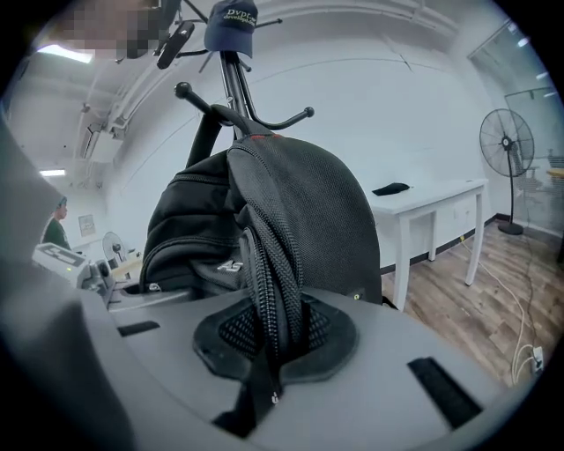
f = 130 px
Q: How much distance separates the camera from pixel (323, 120)? In centimeters, please. Leave out the unit.
A: 90.9
Q: How much distance separates the camera from pixel (383, 161)? In centimeters, please. Leave out the unit.
A: 87.1
Q: How much distance separates the camera from pixel (316, 124)? In centimeters, please. Leave out the unit.
A: 92.9
Q: How much distance separates the camera from pixel (358, 136)? In centimeters, please. Leave out the unit.
A: 88.0
Q: How much distance separates the camera from pixel (398, 190)? In centimeters, please. Leave out the unit.
A: 77.2
Q: How much distance separates the camera from pixel (315, 136)? In centimeters, please. Leave out the unit.
A: 95.2
Q: Tell me the distance between the camera and pixel (376, 169). In centimeters, please. Leave out the unit.
A: 89.7
Q: Checking: how far is pixel (383, 161) from pixel (398, 190)? In centimeters, please. Leave out the unit.
A: 28.2
